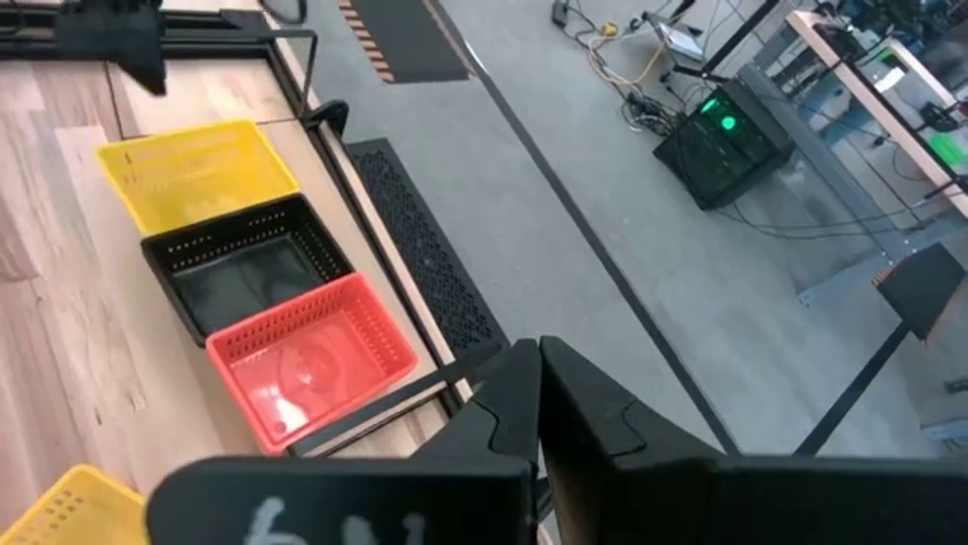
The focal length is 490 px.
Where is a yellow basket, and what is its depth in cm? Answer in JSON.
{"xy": [189, 174], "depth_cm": 53.6}
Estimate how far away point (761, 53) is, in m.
2.507
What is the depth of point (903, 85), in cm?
215.8
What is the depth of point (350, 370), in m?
0.496
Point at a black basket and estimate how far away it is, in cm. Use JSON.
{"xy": [233, 264], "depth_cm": 51.3}
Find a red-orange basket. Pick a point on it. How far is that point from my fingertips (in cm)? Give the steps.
Where the fingertips would meet: at (538, 357), depth ≈ 10.9 cm
Red-orange basket: at (307, 358), depth ≈ 48.5 cm
Ahead = object depth - fingertip depth = 48.5 - 10.9 = 37.6 cm
Right of the fingertips ≈ -19.4 cm
Down from the fingertips ≈ 6.5 cm
Distance = √(ahead² + right² + down²) = √(37.6² + (-19.4)² + 6.5²) = 42.8 cm
